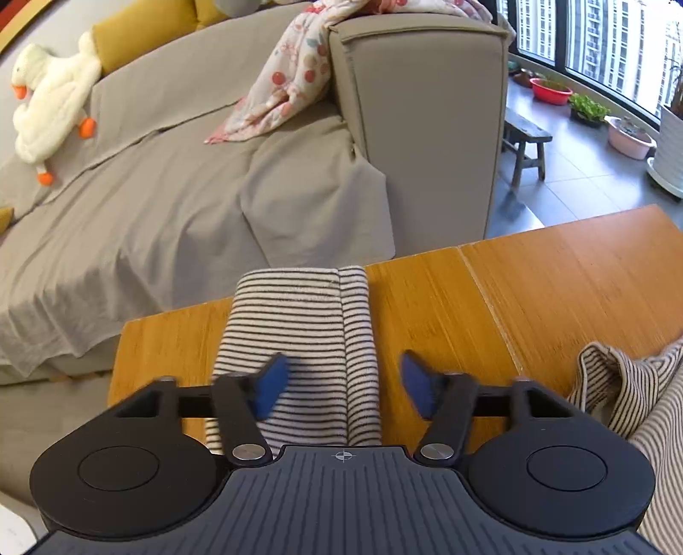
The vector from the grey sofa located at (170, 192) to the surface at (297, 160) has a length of 0.242 m.
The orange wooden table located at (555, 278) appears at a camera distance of 0.185 m.
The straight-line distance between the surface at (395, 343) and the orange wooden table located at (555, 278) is 0.122 m.
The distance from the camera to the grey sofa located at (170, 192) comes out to 0.505 m.
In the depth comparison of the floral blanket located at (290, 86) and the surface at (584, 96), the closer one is the floral blanket located at (290, 86).
